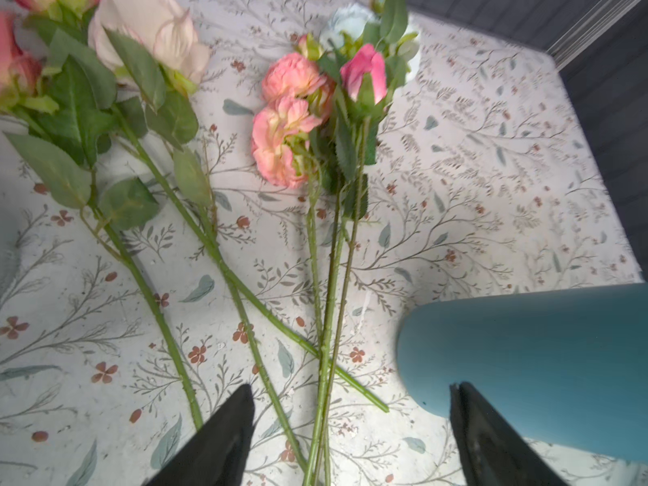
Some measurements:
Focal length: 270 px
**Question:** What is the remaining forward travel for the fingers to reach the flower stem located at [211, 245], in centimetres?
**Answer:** 14.6 cm

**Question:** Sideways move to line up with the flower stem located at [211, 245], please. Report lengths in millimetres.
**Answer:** left: 118 mm

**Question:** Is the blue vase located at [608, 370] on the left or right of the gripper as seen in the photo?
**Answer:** right

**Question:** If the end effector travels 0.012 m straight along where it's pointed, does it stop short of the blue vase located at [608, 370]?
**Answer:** yes

